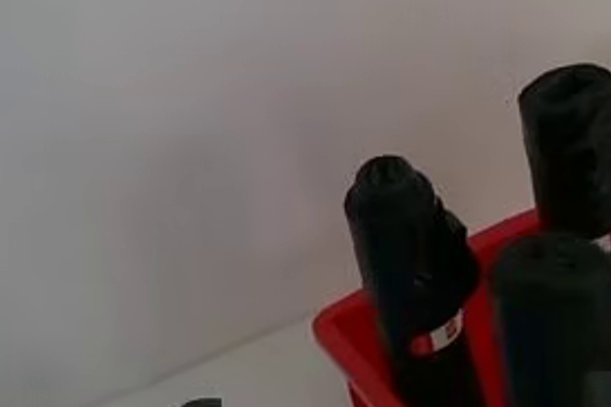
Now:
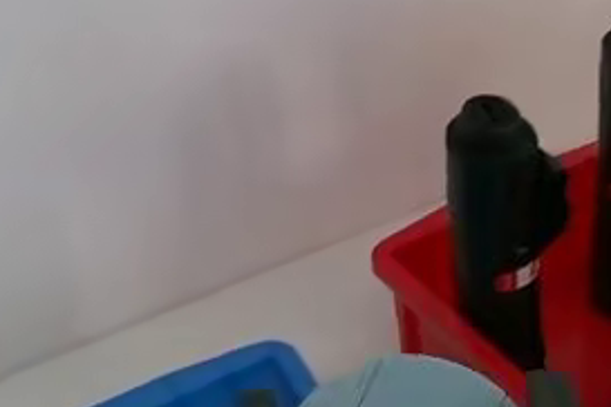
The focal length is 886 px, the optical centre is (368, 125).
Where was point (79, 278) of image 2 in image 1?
[56, 354]
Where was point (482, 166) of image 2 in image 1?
[376, 227]
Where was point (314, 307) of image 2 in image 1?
[289, 378]
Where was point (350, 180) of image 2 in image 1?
[327, 249]
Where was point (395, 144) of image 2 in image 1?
hidden
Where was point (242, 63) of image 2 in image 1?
[199, 140]
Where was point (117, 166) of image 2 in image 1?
[83, 244]
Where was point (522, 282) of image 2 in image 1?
[439, 345]
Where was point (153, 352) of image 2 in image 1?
out of view
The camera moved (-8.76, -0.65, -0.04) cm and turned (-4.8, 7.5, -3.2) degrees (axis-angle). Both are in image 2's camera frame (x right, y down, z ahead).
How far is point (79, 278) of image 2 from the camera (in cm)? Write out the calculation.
Same point in image 1: (56, 354)
Lens distortion: small
With the camera's turn undone = (56, 354) rotated by (4.8, -7.5, 3.2) degrees = (-86, 265)
Shift in x = -86 - 79 = -165 px
Pixels from centre = -86 - 368 = -454 px
Depth = (focal length · move right - pixels from centre · move ahead) / shift = (886 · (-8.76) - (-454) · (-0.04)) / (-165) = (-7761.36 - 18.16) / (-165) = -7779.52 / (-165) = 47.1 cm
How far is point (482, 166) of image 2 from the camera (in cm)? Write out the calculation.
Same point in image 1: (376, 227)
Lens distortion: small
With the camera's turn undone = (376, 227) rotated by (4.8, -7.5, 3.2) degrees = (256, 150)
Shift in x = 256 - 482 = -226 px
Pixels from centre = 256 - 368 = -112 px
Depth = (focal length · move right - pixels from centre · move ahead) / shift = (886 · (-8.76) - (-112) · (-0.04)) / (-226) = (-7761.36 - 4.48) / (-226) = -7765.84 / (-226) = 34.4 cm
